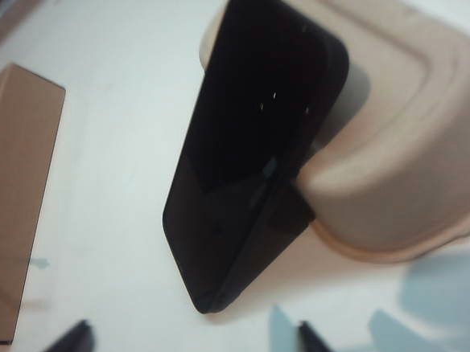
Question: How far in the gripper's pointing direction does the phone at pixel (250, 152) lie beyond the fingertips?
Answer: 3.2 inches

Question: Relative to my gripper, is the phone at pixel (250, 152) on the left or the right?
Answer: Right

